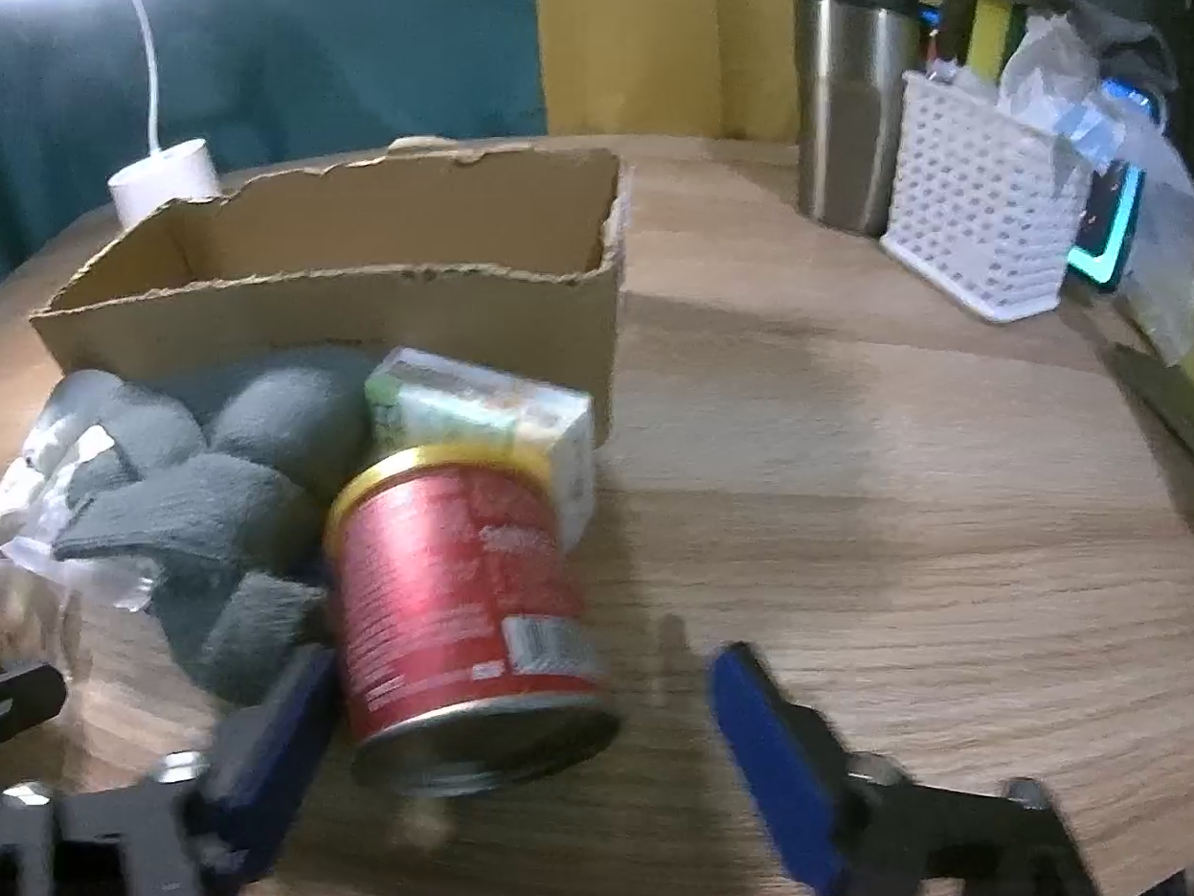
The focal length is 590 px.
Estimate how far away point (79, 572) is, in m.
0.155
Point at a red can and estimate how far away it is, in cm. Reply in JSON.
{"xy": [473, 685], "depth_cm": 9.1}
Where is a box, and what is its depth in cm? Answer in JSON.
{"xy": [419, 396], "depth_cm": 15.5}
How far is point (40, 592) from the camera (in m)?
0.173
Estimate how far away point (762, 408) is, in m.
0.206
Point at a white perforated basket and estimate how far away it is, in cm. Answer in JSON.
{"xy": [989, 196], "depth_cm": 19.7}
